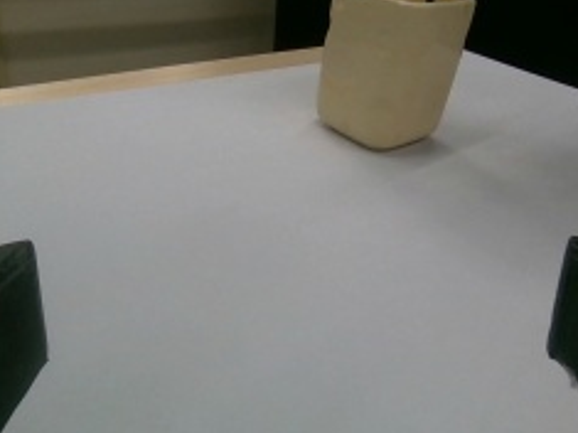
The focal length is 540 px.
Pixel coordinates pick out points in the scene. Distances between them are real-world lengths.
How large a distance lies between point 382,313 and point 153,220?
0.447 feet

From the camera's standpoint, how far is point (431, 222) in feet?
1.120

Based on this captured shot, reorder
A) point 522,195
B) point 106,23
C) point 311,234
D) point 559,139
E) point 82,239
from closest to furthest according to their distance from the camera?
point 82,239 < point 311,234 < point 522,195 < point 559,139 < point 106,23

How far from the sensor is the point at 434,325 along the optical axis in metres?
0.260

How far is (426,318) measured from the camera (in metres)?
0.263

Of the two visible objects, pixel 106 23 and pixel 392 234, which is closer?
pixel 392 234

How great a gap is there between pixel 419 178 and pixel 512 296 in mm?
125

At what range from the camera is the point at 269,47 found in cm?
196.6

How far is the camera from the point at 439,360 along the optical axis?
0.242 m

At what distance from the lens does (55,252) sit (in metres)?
0.265

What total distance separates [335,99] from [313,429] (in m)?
0.278

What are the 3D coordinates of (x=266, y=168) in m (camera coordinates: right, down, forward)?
(-0.016, -0.033, 0.373)

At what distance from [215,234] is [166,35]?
1528 mm

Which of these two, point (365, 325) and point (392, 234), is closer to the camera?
point (365, 325)

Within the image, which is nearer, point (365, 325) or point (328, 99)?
point (365, 325)

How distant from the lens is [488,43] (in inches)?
41.66

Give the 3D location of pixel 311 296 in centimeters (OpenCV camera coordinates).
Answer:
(1.0, 3.9, 26.5)

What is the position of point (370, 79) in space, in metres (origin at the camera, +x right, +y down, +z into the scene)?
(0.057, -0.098, 0.390)

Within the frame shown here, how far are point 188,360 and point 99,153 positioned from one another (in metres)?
0.196

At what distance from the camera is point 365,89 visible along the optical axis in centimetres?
39.5

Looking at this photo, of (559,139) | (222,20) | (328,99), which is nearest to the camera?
(328,99)

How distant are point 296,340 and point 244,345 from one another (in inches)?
0.93

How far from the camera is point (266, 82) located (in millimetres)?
525
